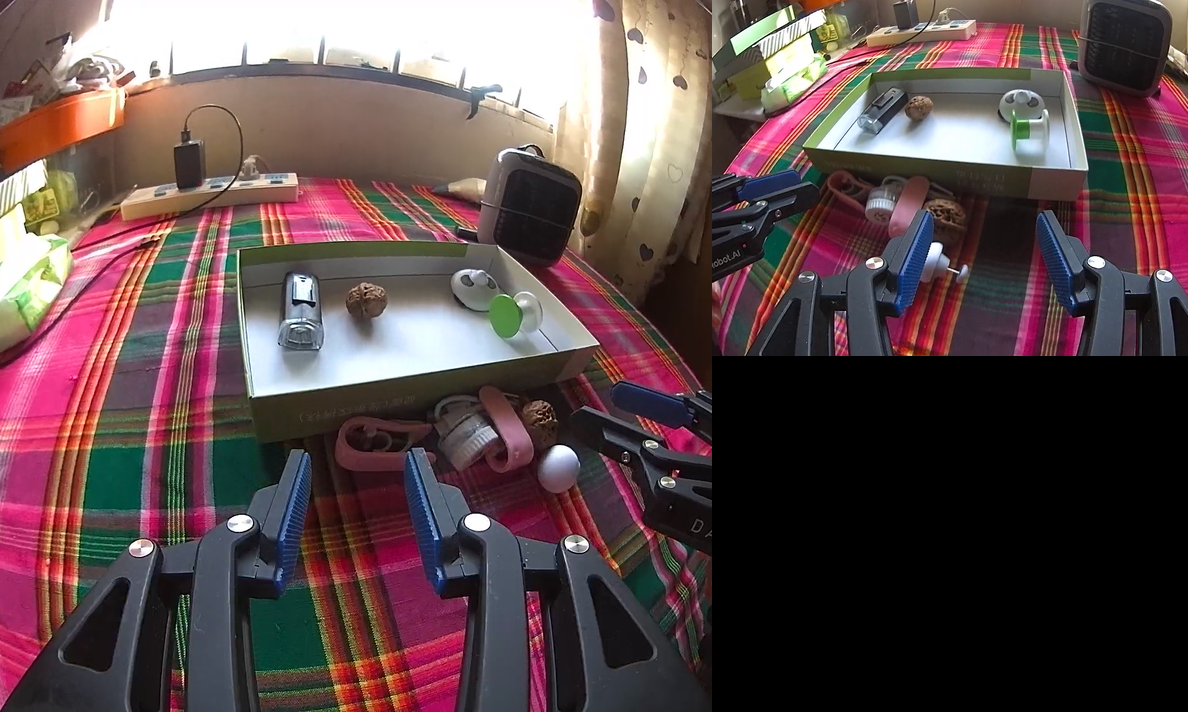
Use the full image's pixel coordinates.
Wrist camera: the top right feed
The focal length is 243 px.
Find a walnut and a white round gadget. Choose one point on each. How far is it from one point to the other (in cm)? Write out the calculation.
Walnut: pixel (918, 106), depth ≈ 23.2 cm
White round gadget: pixel (1021, 101), depth ≈ 22.9 cm
Difference in the image plane ≈ 10.1 cm
Depth difference = 23.2 − 22.9 = 0.3 cm
Distance = √(difference in the image plane² + depth difference²) = √(10.1² + 0.3²) = 10.1 cm
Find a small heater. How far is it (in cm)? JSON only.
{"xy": [1124, 42], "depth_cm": 22.7}
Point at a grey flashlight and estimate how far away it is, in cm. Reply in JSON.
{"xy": [882, 110], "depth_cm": 24.0}
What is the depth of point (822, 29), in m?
0.513
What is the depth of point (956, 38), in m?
0.439
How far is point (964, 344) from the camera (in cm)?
10.6
